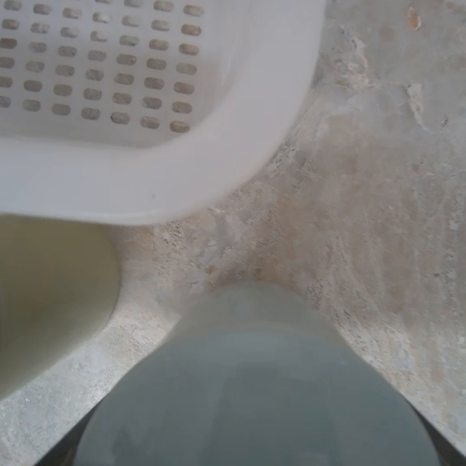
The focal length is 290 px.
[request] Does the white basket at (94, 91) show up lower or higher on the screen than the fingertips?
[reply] higher
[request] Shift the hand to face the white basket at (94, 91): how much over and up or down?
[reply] 9 cm to the left, 8 cm up
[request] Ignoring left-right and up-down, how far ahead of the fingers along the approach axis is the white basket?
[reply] 11 cm
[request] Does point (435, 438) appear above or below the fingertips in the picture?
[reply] below
